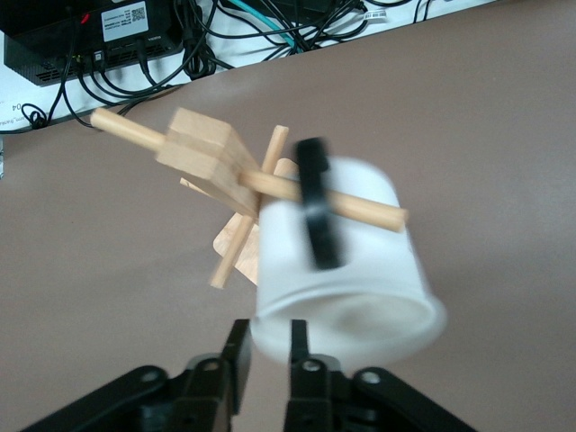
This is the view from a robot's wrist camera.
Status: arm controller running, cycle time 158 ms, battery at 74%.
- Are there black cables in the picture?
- Yes, there are black cables near the top.
- Which object lies further away from the lens, the handle near 317,202 or pixel 91,372?
- pixel 91,372
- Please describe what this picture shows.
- A white cup with a black handle hangs from a wooden rack with pegs, above a brownish surface, with black gripper fingers at the bottom and tangled cables at the top.
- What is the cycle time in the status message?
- The cycle time is 158 ms.
- What depth does the camera see the peg near 360,209 at?
- 14.0cm
